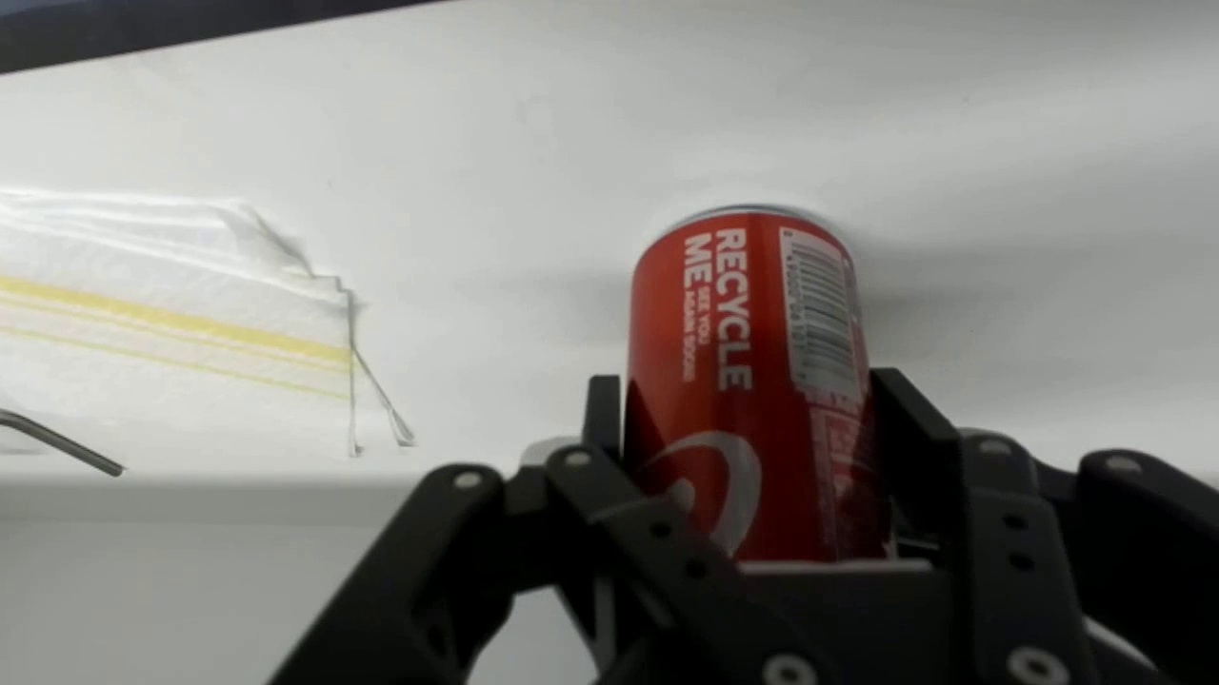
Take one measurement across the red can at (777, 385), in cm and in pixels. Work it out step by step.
Physical size ~ 5.2 cm
Endpoints: (626, 402), (867, 375)
Apparent size = sqrt((867 - 626)**2 + (402 - 375)**2) = 243 px
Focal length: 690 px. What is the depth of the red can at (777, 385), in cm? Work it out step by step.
Depth = focal length * physical size / apparent size = 690 * 5.2 / 243 = 14.8 cm
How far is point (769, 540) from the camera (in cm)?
12.3
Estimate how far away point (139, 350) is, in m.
0.251
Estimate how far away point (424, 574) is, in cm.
9.3
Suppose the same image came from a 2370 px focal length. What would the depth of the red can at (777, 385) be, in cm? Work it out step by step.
Depth = focal length * physical size / apparent size = 2370 * 5.2 / 243 = 50.7 cm
